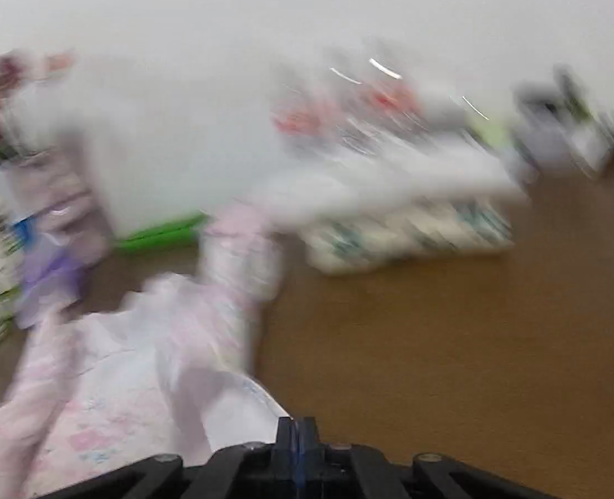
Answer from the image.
Prompt: Do you think the spot at column 286, row 294 or the spot at column 12, row 184 is closer to the camera?
Response: the spot at column 286, row 294

Prompt: how far away is the spot at column 277, row 90 from the camera in this shot
A rough figure will do.
Response: around 61 cm

Prompt: Who's closer to the camera, the spot at column 440, row 122 or the spot at column 224, row 146?
Response: the spot at column 440, row 122

Prompt: What's the range from the camera to the spot at column 339, row 4? A rough figure will do.
Response: around 55 cm

Prompt: The spot at column 459, row 44 is how far from the spot at column 224, row 146? A rough figure will do.
Response: around 41 cm

Prompt: Estimate how far from the lens the spot at column 459, row 44 is. A rough figure will do.
Response: around 54 cm

Prompt: Quick check: how far is the spot at column 339, row 4 from the spot at column 286, row 294? A rough figure will do.
Response: around 47 cm

